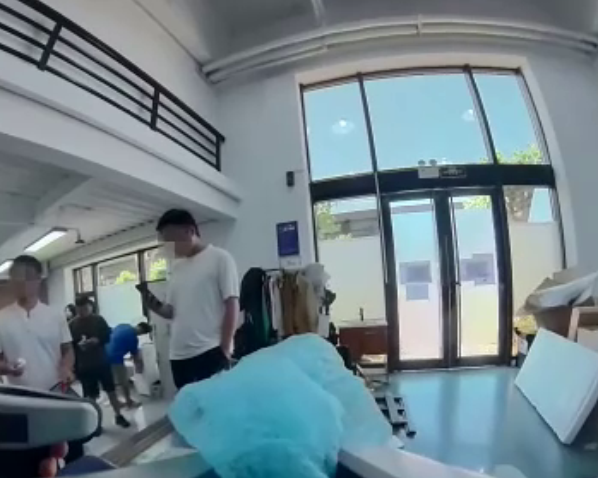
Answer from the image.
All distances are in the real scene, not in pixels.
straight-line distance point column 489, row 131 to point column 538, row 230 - 1.48 metres
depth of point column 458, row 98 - 3.32 metres
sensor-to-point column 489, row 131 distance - 3.11 metres
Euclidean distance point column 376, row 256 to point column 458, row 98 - 2.60 metres
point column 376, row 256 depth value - 3.31 metres
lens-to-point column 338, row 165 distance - 3.63 metres
